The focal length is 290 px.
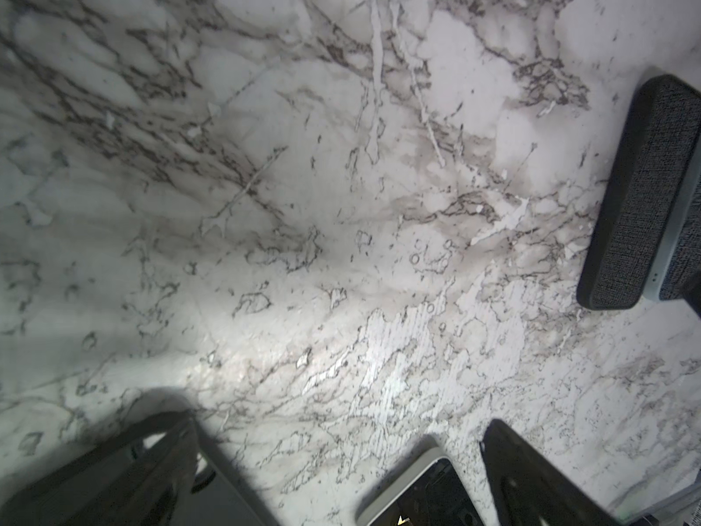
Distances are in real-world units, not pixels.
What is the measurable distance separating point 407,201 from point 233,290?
0.09 m

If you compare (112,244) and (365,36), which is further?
(365,36)

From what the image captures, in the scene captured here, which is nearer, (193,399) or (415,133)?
(193,399)

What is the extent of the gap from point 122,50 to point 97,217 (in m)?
0.05

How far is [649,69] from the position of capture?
20.8 cm

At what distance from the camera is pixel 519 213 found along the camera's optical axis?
18.3cm

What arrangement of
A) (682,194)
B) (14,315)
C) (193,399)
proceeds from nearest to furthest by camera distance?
(14,315)
(193,399)
(682,194)

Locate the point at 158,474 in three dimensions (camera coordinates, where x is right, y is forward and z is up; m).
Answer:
(-0.051, 0.074, -0.052)

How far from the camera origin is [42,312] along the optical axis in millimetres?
93

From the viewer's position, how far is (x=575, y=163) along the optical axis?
0.643 ft

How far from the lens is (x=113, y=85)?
91 mm

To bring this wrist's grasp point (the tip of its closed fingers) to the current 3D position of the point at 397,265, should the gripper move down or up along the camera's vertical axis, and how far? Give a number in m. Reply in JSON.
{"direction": "up", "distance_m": 0.052}

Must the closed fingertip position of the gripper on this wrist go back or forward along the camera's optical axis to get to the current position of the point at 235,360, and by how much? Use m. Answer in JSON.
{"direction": "forward", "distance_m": 0.033}

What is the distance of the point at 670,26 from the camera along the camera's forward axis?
20.7cm

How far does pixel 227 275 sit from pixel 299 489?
118 millimetres

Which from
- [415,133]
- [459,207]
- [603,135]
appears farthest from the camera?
[603,135]

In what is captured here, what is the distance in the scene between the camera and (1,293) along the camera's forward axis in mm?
88

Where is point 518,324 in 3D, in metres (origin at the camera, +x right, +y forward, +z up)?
(0.114, 0.206, -0.040)

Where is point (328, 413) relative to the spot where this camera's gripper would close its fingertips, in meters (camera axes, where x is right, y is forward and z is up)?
(-0.007, 0.060, -0.021)

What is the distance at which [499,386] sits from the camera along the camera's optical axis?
213 millimetres

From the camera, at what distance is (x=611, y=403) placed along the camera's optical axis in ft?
0.98

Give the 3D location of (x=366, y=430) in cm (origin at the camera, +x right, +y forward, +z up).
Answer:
(0.9, 16.8, -9.0)

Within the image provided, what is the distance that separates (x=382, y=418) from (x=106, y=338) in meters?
0.14

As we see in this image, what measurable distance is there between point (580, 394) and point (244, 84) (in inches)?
13.20

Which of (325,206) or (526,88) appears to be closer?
(325,206)

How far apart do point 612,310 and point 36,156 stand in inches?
14.46

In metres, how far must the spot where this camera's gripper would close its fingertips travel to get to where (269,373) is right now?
0.05
